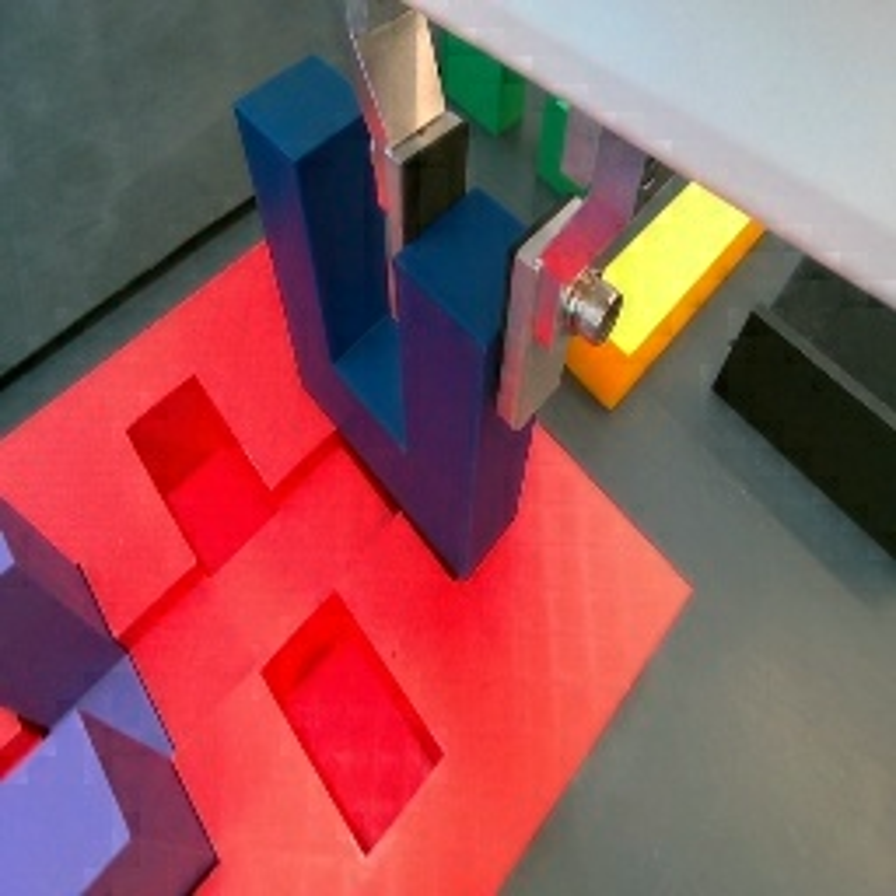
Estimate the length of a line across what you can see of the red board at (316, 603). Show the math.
Physical span: about 23.0 cm
Edges: (95, 371), (534, 832)
Span in the image = sqrt((534 - 95)^2 + (832 - 371)^2) = 637 px
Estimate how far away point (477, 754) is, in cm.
18.2
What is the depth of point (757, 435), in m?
0.297
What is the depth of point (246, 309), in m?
0.260
